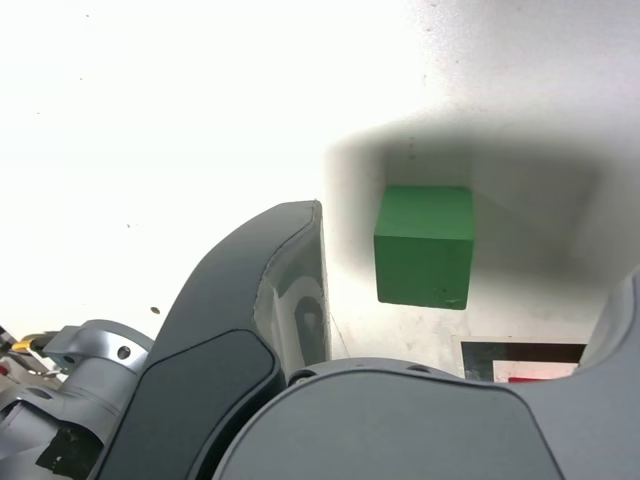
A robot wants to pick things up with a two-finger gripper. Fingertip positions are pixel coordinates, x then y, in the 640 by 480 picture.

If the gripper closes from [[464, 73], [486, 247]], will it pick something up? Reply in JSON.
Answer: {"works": false, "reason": "finger_hits_object"}

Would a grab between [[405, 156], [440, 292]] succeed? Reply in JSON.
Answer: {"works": true}

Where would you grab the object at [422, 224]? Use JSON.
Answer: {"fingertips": [[361, 230], [494, 235]]}

